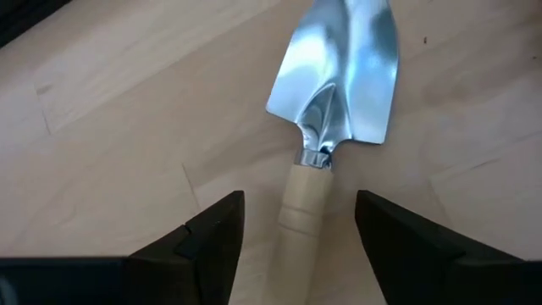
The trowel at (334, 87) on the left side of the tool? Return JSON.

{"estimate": false}

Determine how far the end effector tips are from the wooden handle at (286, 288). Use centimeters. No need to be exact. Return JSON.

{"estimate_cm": 3}

